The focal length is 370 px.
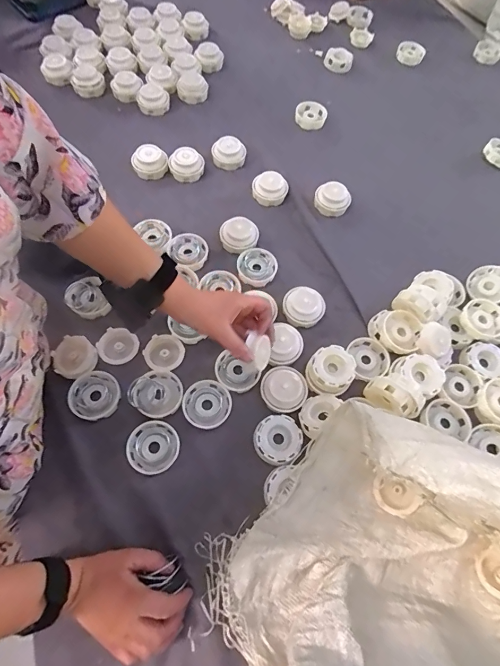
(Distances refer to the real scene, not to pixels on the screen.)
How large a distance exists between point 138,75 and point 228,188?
1.036ft

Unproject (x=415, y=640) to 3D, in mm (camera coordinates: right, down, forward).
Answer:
(160, 296, 358)

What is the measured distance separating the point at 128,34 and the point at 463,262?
86.5cm

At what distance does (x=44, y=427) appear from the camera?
0.460 m

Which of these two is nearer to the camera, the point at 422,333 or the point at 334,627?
the point at 334,627

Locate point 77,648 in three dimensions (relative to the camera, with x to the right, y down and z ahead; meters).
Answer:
(-0.177, 0.324, 0.381)

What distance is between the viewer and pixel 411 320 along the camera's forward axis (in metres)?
0.531

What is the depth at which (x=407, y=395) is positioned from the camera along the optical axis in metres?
0.452

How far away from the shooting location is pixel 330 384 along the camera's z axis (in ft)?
1.581

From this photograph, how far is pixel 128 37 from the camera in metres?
0.782

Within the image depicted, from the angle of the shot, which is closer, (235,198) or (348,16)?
(235,198)

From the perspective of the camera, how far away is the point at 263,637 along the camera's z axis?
36.2 cm

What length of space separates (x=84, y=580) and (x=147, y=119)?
30.08 inches

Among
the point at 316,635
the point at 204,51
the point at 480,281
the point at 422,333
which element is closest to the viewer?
the point at 316,635

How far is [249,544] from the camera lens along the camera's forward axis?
0.392 metres

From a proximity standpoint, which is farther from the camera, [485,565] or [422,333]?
[422,333]

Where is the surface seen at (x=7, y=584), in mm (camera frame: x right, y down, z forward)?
(-205, 213, 315)

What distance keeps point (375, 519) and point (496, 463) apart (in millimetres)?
158

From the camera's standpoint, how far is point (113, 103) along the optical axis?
0.731 metres

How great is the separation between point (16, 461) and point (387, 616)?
0.413 m

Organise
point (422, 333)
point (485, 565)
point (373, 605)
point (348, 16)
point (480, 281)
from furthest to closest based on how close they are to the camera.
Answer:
point (348, 16)
point (480, 281)
point (422, 333)
point (485, 565)
point (373, 605)

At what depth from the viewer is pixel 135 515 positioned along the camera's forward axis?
17.00 inches

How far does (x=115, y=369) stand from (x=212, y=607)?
29.6 cm
